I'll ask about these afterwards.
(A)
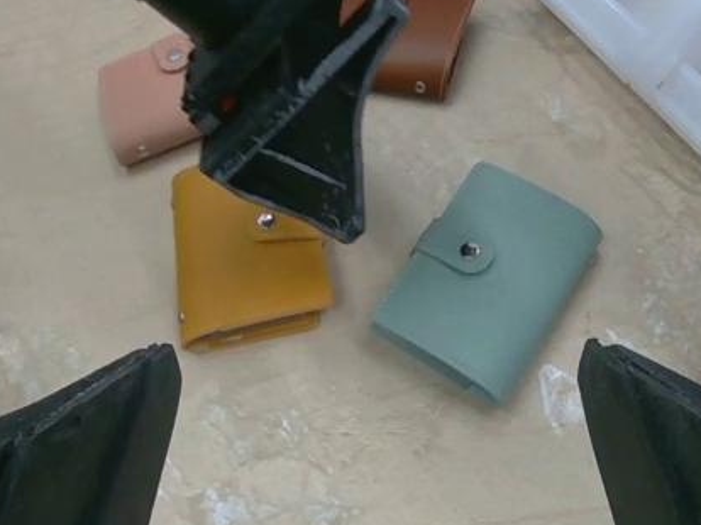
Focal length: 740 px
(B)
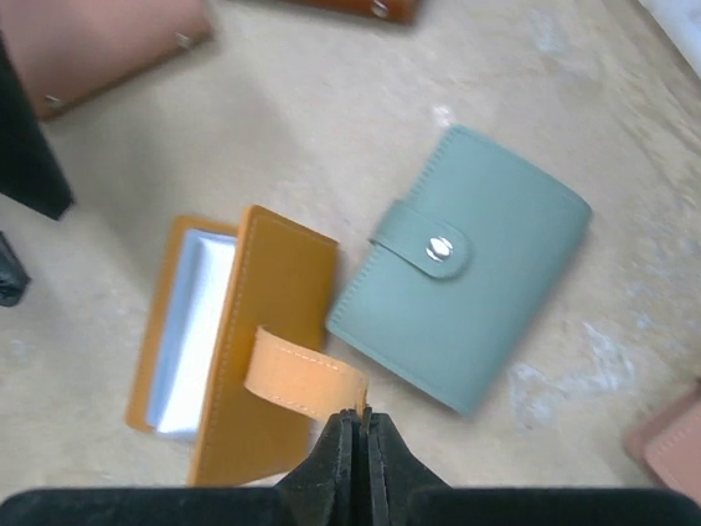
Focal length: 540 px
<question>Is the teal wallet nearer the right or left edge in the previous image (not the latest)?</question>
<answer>right</answer>
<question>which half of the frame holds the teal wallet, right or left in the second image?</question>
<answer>right</answer>
